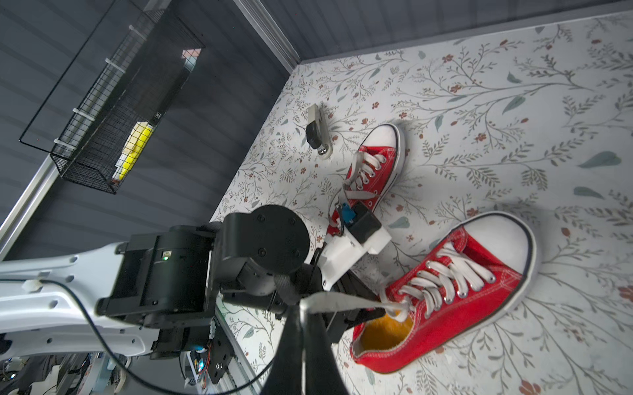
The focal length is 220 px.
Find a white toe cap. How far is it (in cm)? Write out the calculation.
Location: (502, 236)
Edges: (491, 253), (515, 222)
Span in the image = √((515 - 491)² + (253 - 222)²) = 39 px
Real span ≈ 4.2 cm
Distance = focal length × real span / span in the image = 220 × 4.2 / 39 = 23.7 cm
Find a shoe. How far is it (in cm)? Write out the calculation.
Location: (484, 258)
Edges: (369, 368), (529, 228)
Span in the image = √((529 - 369)² + (368 - 228)²) = 213 px
Real span ≈ 23.1 cm
Distance = focal length × real span / span in the image = 220 × 23.1 / 213 = 23.9 cm
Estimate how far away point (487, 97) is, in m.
0.352
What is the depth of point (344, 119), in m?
0.531
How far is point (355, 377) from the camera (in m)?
0.313
